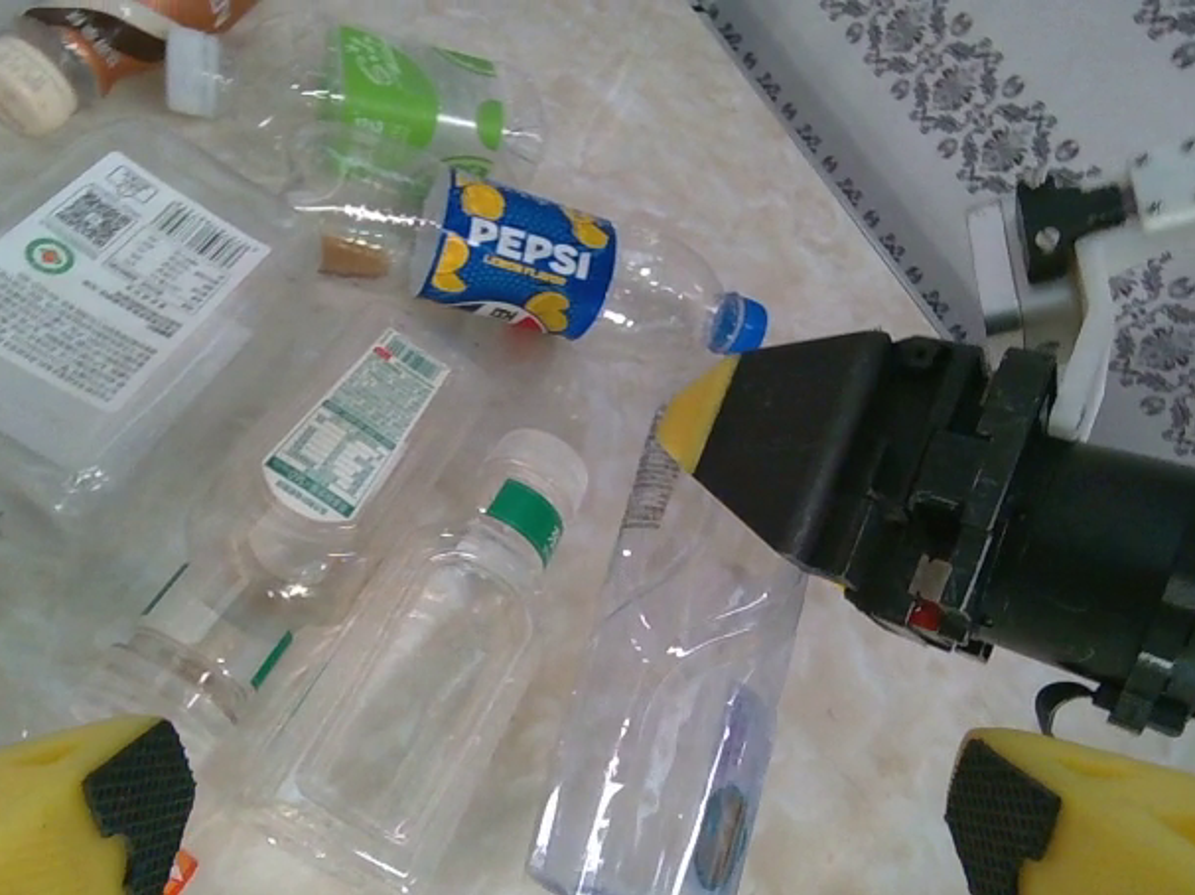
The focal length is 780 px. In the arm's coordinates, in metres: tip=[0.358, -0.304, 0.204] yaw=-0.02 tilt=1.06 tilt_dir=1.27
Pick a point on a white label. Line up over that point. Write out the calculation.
White label: pixel (81, 276)
Going straight down, the gripper lands at: (295, 869)
Gap right in the image: about -0.103 m
Gap up in the image: about 0.156 m
Image right, in the arm's axes = (cos(yaw), sin(yaw)) = (cos(-0.02), sin(-0.02)) = (1.000, -0.020)
Image up, in the arm's axes = (-sin(yaw), cos(yaw)) = (0.020, 1.000)
Move = gap right * image right + gap up * image up = -0.103 * (1.000, -0.020) + 0.156 * (0.020, 1.000) = (-0.100, 0.158) m
Target = tip + move = (0.358, -0.304) + (-0.100, 0.158) = (0.258, -0.146) m
Length of the move = sqrt((-0.100)^2 + 0.158^2) = 0.187 m
Already lined up (within 0.02 m)? 0.187 >= 0.02, so no
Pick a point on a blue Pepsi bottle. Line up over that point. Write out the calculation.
Blue Pepsi bottle: pixel (525, 259)
Going straight down, the gripper lands at: (295, 869)
Gap right in the image: about 0.042 m
Gap up in the image: about 0.225 m
Image right, in the arm's axes = (cos(yaw), sin(yaw)) = (cos(-0.02), sin(-0.02)) = (1.000, -0.020)
Image up, in the arm's axes = (-sin(yaw), cos(yaw)) = (0.020, 1.000)
Move = gap right * image right + gap up * image up = 0.042 * (1.000, -0.020) + 0.225 * (0.020, 1.000) = (0.046, 0.224) m
Target = tip + move = (0.358, -0.304) + (0.046, 0.224) = (0.404, -0.080) m
Length of the move = sqrt(0.046^2 + 0.224^2) = 0.229 m
Already lined up (within 0.02 m)? 0.229 >= 0.02, so no
